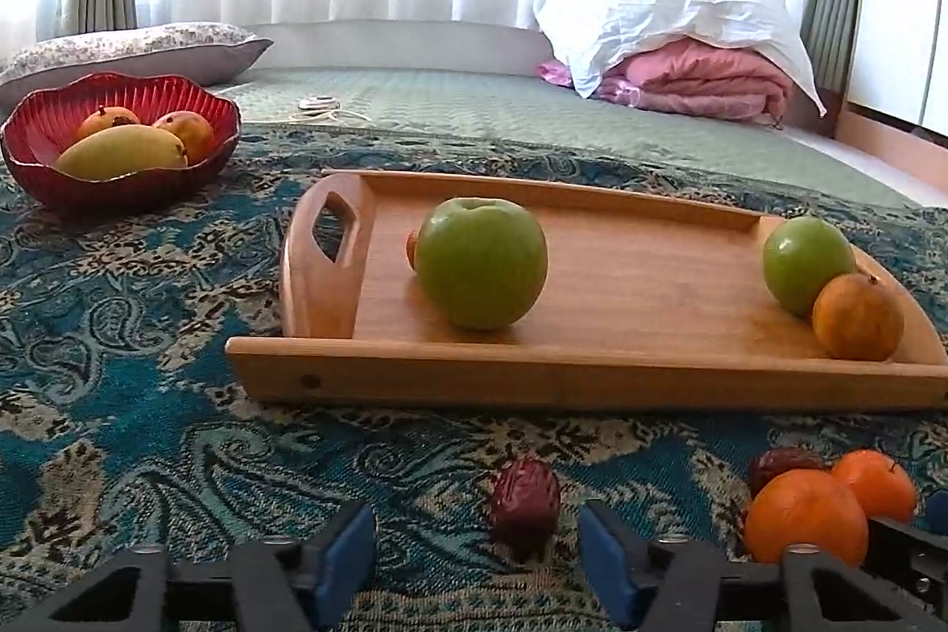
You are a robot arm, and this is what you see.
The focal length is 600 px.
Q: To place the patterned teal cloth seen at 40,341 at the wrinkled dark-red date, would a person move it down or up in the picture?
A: down
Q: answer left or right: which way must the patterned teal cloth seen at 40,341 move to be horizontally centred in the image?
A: right
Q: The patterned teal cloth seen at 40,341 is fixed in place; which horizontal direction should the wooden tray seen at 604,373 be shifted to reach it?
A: left
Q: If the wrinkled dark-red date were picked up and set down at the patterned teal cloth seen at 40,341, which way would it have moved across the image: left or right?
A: left
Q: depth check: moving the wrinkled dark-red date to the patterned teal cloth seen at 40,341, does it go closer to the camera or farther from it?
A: farther
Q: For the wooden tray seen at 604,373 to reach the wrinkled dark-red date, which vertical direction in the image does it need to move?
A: down
